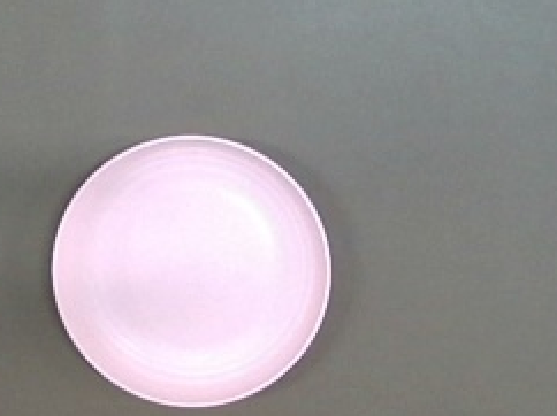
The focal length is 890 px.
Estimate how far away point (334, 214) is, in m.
0.647
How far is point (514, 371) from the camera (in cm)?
66.0
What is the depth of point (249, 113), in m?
0.639
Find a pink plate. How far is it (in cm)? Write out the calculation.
Pixel: (189, 244)
Endpoints: (54, 271), (330, 271)
Span in the image = 330 − 54 = 276 px
True span ≈ 19.6 cm
Distance from the camera = focal length × true span ÷ span in the image = 890 × 19.6 ÷ 276 = 63.2 cm
